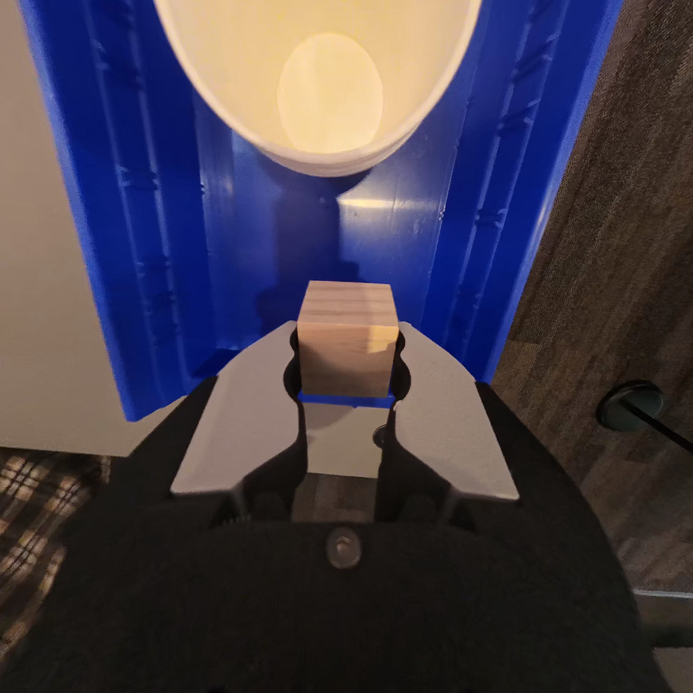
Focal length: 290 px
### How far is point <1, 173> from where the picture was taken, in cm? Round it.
21

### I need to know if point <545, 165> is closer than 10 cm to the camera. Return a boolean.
false

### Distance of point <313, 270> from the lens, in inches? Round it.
9

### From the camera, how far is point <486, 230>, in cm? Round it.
17

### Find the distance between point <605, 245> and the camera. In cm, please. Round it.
95

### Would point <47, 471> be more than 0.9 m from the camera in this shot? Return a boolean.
false

